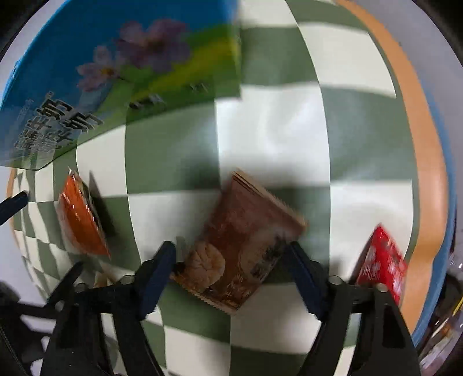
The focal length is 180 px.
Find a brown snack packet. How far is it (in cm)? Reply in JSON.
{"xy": [242, 249], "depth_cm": 12.2}
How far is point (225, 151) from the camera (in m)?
0.120
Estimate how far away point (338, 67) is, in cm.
9.6
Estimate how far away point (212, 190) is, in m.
0.124
